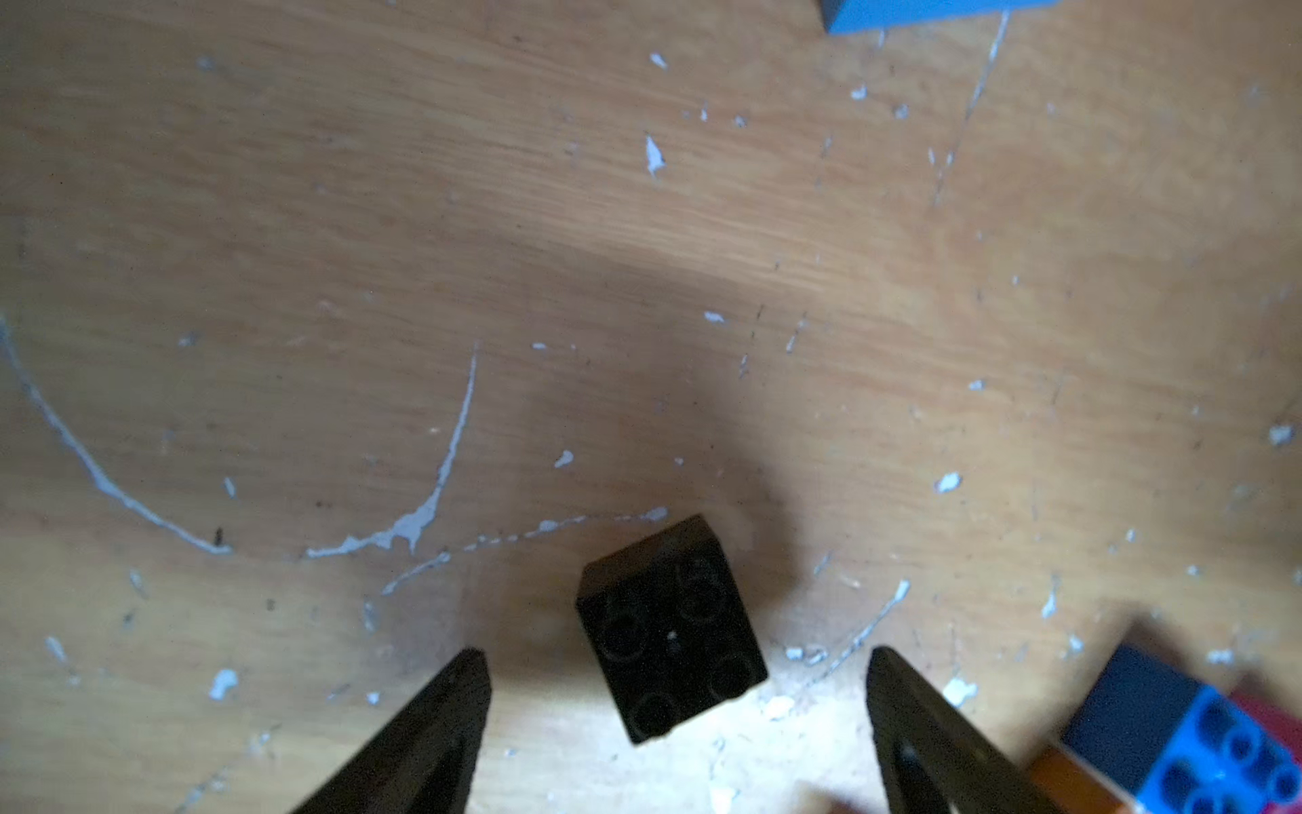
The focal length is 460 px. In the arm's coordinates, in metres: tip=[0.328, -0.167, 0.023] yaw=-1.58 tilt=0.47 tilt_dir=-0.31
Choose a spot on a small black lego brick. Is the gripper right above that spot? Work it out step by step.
Small black lego brick: at (670, 627)
Going straight down, the gripper lands at: (666, 669)
Error right in the picture ≈ 0.001 m
Error up in the picture ≈ 0.010 m
Picture right, in the arm's axes = (cos(yaw), sin(yaw)) = (cos(-1.58), sin(-1.58)) = (-0.009, -1.000)
Picture up, in the arm's axes = (-sin(yaw), cos(yaw)) = (1.000, -0.009)
Move = error right · picture right + error up · picture up = 0.001 · (-0.009, -1.000) + 0.010 · (1.000, -0.009) = (0.010, -0.001) m
Target = tip + move = (0.328, -0.167) + (0.010, -0.001) = (0.338, -0.168) m
Distance to move = √(0.010² + (-0.001)²) = 0.010 m
Lined up (within 0.02 m)? 0.010 < 0.02, so yes
